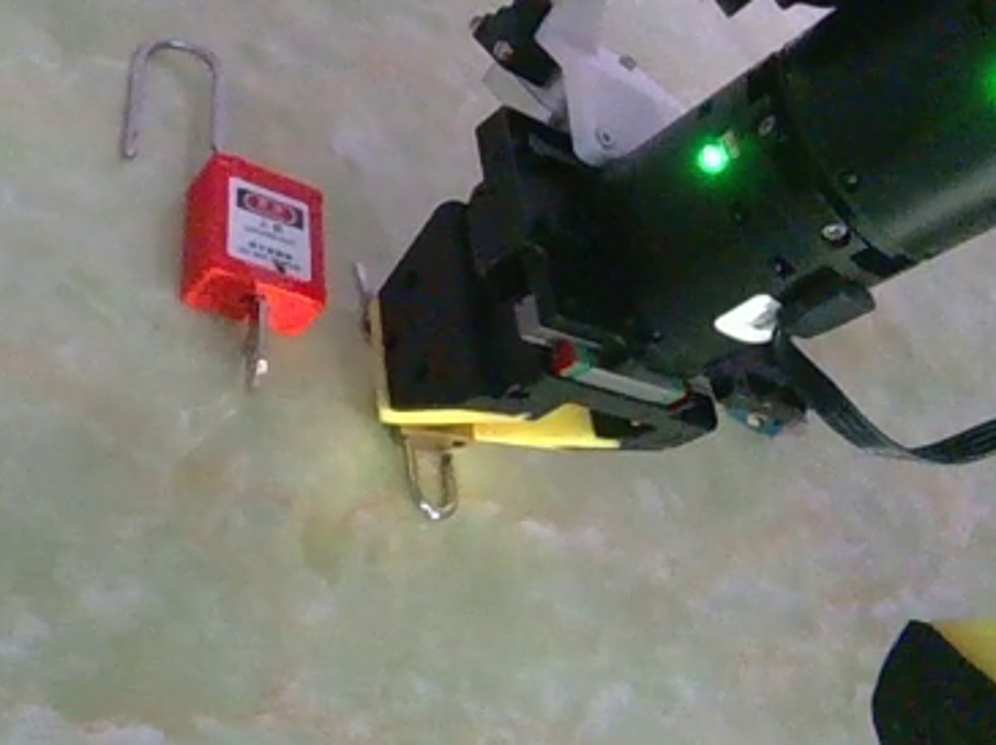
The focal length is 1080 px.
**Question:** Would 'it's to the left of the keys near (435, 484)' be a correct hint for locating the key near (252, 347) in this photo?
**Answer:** Yes.

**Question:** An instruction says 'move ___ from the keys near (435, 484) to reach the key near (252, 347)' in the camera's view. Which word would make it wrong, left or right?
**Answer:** Right.

